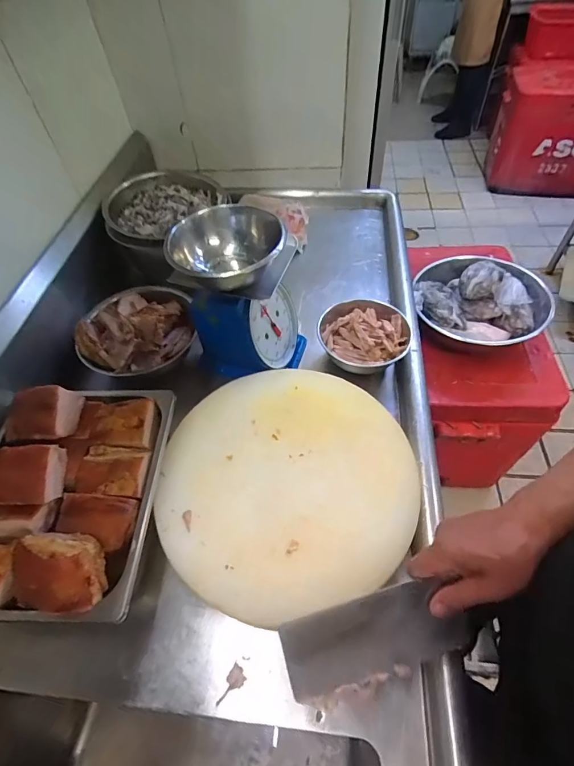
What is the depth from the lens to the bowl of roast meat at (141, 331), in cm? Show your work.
Edges: (74, 332), (195, 331)
True size across the view ≈ 23.1 cm
Size in the image = √((195 − 74)² + (332 − 331)²) = 121 px
Focal length ≈ 390 px
Distance = focal length × true size / size in the image = 390 × 23.1 / 121 = 74.5 cm
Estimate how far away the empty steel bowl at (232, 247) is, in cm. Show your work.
Edges: (163, 243), (284, 243)
True size across the view ≈ 17.6 cm
Size in the image = 284 − 163 = 121 px
Distance = focal length × true size / size in the image = 390 × 17.6 / 121 = 56.7 cm
